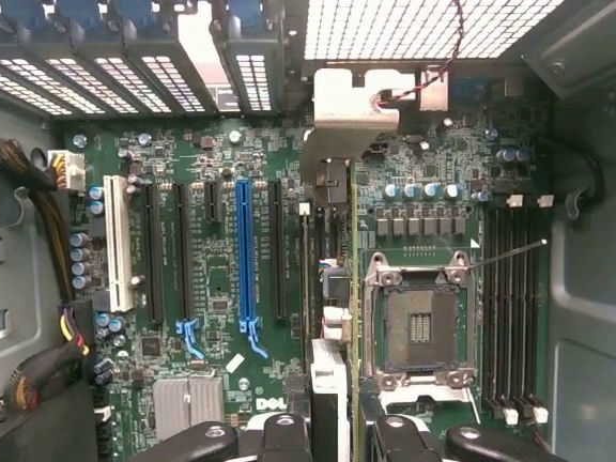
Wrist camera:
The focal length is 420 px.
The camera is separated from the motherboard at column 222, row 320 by 28.2 cm.
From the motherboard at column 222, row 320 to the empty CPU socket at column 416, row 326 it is 13.1 cm.
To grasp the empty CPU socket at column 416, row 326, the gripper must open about 4.9 cm.
